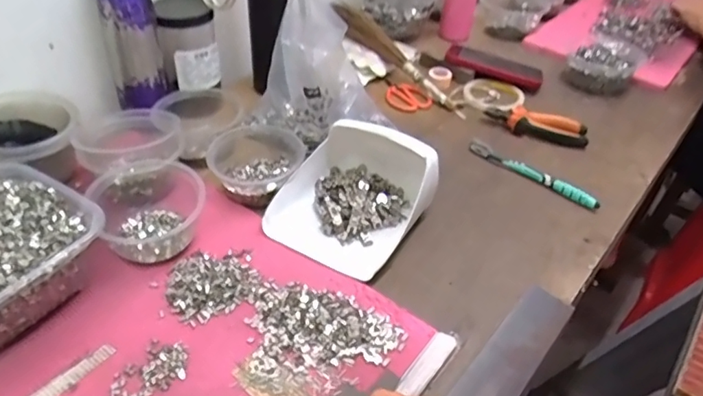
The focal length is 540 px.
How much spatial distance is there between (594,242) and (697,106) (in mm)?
395

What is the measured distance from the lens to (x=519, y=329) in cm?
52.2

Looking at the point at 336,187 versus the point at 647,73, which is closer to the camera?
the point at 336,187

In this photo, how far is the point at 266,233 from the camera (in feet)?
1.952

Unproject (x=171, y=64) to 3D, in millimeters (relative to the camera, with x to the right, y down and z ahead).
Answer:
(-247, -183, 739)

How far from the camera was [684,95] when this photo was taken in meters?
0.925

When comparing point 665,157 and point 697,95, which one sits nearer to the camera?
point 665,157

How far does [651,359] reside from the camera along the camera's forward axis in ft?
2.989

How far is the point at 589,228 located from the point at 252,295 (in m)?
0.405

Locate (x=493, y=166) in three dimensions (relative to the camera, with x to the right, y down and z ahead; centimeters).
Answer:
(19.4, -4.3, 73.7)

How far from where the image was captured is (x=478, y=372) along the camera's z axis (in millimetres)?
493

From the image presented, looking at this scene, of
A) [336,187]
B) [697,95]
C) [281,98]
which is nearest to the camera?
[336,187]

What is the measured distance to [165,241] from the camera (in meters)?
0.565

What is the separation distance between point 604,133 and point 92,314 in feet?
2.457

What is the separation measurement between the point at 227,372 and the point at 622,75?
811 millimetres

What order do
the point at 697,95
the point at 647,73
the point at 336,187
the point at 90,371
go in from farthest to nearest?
the point at 647,73
the point at 697,95
the point at 336,187
the point at 90,371

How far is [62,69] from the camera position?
2.197ft

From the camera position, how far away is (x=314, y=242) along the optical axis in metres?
0.592

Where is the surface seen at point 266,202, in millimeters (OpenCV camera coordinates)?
(-99, 5, 629)

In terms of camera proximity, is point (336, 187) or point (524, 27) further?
point (524, 27)

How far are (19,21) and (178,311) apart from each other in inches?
15.91

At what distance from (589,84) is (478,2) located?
0.296 metres

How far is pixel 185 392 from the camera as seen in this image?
0.451 metres
